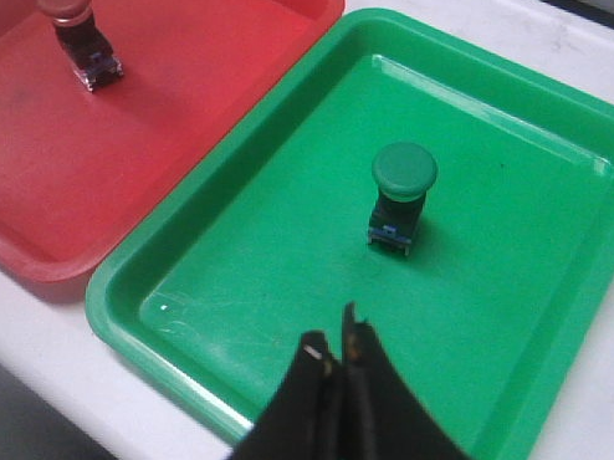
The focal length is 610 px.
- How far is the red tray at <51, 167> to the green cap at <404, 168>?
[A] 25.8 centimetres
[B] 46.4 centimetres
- A
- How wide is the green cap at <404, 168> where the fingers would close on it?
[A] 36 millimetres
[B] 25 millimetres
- A
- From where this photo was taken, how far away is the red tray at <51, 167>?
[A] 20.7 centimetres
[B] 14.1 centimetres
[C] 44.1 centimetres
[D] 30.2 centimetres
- C
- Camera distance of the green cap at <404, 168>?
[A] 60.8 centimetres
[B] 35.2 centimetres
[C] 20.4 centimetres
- B
